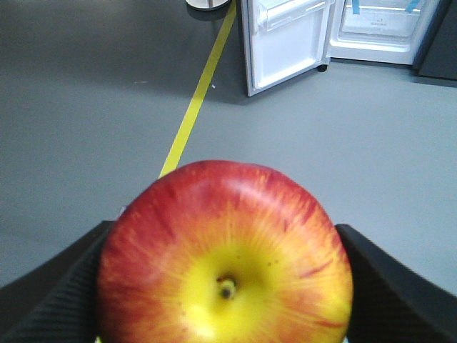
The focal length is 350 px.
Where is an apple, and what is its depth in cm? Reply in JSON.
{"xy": [226, 254], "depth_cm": 9.5}
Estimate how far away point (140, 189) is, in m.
1.37
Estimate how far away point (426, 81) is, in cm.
147.6
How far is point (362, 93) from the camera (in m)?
1.48
